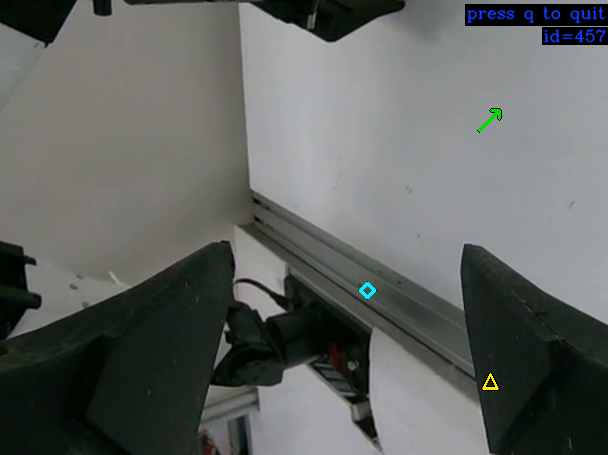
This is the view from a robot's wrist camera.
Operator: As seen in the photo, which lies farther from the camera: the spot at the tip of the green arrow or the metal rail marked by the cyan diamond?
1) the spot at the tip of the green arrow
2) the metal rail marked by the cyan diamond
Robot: 2)
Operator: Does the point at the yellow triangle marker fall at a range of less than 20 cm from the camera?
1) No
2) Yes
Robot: 2)
